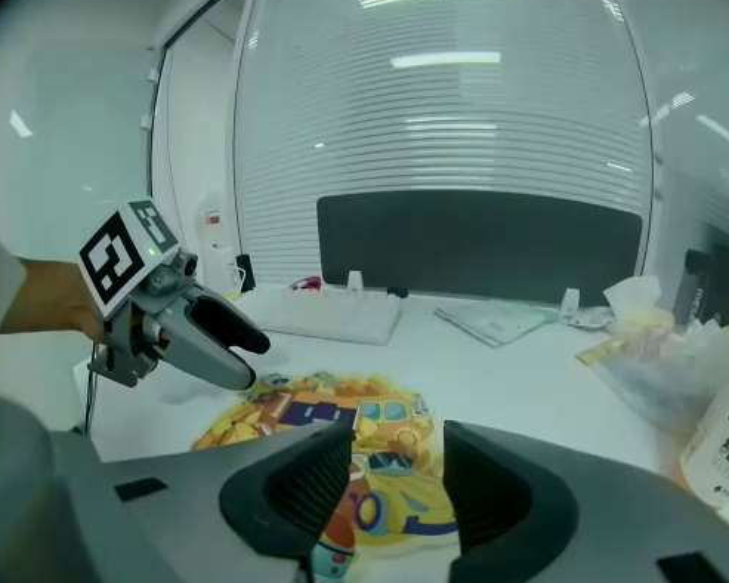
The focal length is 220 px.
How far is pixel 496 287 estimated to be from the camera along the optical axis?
0.473 meters

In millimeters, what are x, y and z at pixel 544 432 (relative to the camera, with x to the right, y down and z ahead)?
(165, 130, 143)

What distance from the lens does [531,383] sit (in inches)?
8.25

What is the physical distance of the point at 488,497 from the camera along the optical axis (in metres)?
0.052

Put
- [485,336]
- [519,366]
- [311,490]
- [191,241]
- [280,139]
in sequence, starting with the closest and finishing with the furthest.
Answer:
[311,490] < [519,366] < [485,336] < [280,139] < [191,241]

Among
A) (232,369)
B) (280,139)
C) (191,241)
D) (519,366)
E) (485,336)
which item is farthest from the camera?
(191,241)

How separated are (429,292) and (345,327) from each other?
0.933ft

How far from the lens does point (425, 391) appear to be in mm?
225

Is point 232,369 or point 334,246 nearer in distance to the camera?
point 232,369

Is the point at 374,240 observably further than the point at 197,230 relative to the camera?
No

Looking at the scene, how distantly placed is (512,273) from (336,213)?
46.1cm

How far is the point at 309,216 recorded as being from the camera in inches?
25.50

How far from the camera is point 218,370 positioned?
0.514 ft

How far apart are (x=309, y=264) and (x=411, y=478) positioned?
0.631 meters

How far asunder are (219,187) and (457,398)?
88.75 inches

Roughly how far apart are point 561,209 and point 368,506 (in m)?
0.593

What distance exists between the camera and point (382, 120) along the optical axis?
1.652 feet

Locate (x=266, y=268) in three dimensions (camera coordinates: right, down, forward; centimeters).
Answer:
(-34.2, -8.3, 76.3)

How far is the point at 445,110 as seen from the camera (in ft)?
1.449

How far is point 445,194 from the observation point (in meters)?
0.463

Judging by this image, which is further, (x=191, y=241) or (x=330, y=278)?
(x=191, y=241)

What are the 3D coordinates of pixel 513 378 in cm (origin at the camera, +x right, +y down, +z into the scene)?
(18.3, 10.5, 22.6)

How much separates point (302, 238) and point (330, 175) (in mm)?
204
